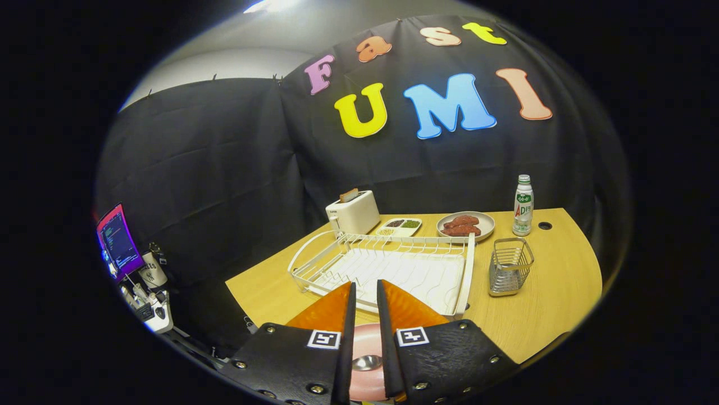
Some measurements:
How far apart, point to point, are the surface at (274, 214) and the white toaster at pixel (353, 212), in cm? Reply in plain English.
=> The direct distance between the surface at (274, 214) and the white toaster at pixel (353, 212) works out to 65.1cm.
Give a pixel on the small divided tray, and its distance along the optical axis in cm.
=> (400, 226), 70.7cm
